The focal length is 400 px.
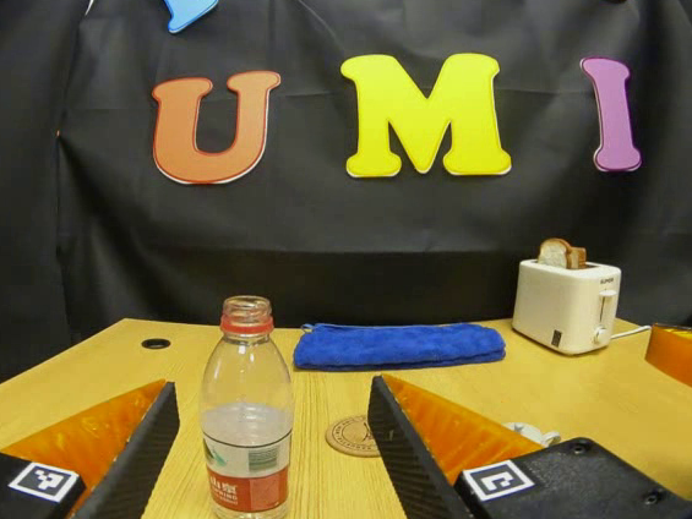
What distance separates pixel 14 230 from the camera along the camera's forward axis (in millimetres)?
600

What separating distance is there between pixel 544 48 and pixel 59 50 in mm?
1154

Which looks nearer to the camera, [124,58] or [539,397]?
[539,397]

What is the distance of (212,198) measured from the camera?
2.382 ft

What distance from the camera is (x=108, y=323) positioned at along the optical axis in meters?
0.766

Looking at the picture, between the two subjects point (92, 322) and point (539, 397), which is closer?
point (539, 397)

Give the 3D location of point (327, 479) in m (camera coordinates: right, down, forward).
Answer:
(-0.007, 0.234, 0.314)

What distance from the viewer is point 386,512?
0.871 feet

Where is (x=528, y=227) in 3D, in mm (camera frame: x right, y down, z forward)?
(384, -67, 755)

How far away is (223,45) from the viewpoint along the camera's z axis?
705mm

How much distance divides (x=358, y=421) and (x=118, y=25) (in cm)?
106.3

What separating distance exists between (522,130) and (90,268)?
1.005 metres

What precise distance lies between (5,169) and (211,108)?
1.573 ft

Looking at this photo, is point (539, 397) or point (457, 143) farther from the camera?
point (457, 143)

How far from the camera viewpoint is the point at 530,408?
1.394 ft

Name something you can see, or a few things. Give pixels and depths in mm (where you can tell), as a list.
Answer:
- folded blue towel (398,347): 583 mm
- white toaster (565,305): 567 mm
- wooden table (604,413)
- round coaster (350,435): 388 mm
- water bottle (246,413)

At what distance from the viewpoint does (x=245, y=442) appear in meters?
0.199

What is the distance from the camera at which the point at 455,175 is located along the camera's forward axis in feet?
2.452
